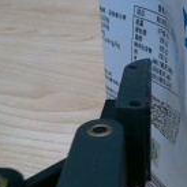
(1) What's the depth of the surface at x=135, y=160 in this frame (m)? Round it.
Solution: It's about 0.08 metres away.
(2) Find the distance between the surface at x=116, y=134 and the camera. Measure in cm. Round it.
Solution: Approximately 7 centimetres.
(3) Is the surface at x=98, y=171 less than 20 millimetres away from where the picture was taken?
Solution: Nope
